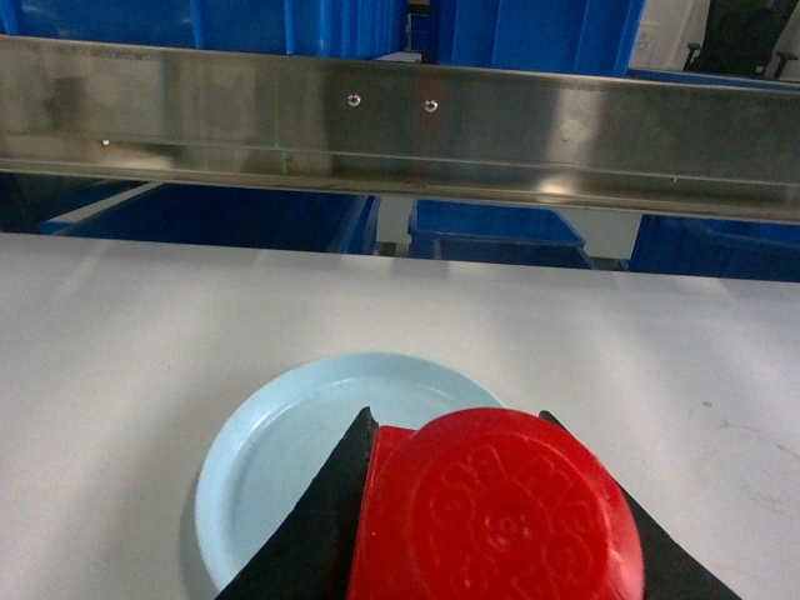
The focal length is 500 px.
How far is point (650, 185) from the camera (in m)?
0.41
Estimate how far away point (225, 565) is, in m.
0.23
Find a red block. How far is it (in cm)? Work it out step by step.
Pixel: (500, 513)
Edge pixels: (363, 503), (628, 503)
Size in the image = 628 − 363 = 265 px
Real size ≈ 3.5 cm
Distance = focal length × real size / size in the image = 500 × 3.5 / 265 = 6.6 cm
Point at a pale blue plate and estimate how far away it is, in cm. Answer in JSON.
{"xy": [276, 438], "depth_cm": 30.5}
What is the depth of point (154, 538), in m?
0.26
